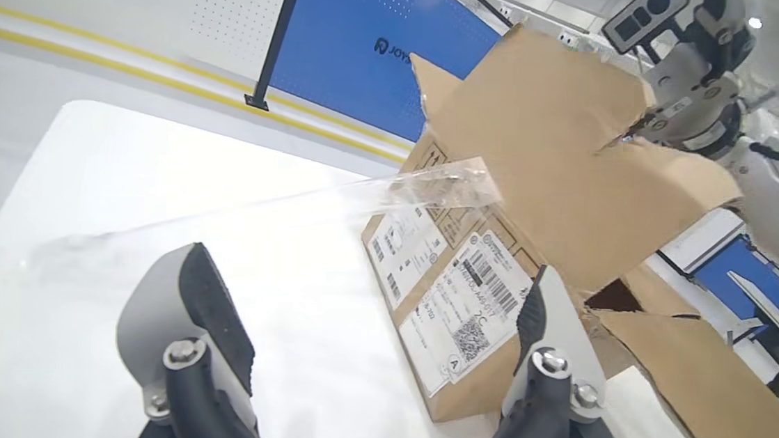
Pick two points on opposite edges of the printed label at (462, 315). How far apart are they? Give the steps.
True size ≈ 7.5 cm
Opposite edges: (435, 283), (494, 351)
Size in pixels = sqrt((494 - 435)^2 + (351 - 283)^2) = 90 px
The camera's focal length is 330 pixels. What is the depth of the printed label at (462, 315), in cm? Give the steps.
Distance from the camera = focal length * true size / size in pixels = 330 * 7.5 / 90 = 27.5 cm
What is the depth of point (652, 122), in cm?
24.7
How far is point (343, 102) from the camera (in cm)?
228.6
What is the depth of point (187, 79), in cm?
178.4
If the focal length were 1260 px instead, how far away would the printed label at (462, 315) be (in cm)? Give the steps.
Distance from the camera = focal length * true size / size in pixels = 1260 * 7.5 / 90 = 105.0 cm
